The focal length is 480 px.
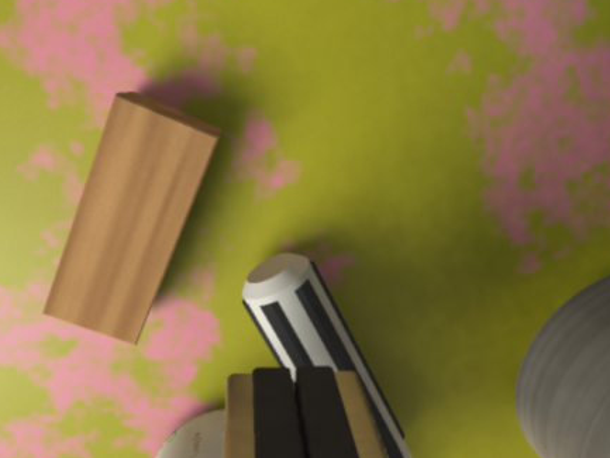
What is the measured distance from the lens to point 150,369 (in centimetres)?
14.7

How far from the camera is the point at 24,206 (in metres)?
0.127

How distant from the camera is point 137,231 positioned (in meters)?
0.113

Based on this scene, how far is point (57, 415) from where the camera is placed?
14.7cm

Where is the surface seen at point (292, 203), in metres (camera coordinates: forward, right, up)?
(0.137, -0.004, 0.007)

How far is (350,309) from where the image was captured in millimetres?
149

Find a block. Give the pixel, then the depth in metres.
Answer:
[130, 216], 0.112 metres

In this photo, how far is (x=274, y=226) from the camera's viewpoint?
0.454ft

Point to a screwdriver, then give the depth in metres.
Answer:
[320, 340], 0.128 metres

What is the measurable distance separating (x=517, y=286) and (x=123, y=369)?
125 mm

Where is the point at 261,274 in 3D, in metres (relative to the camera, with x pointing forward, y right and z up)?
(0.129, -0.012, -0.012)

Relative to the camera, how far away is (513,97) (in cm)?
13.7

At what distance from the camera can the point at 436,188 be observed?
5.58 inches
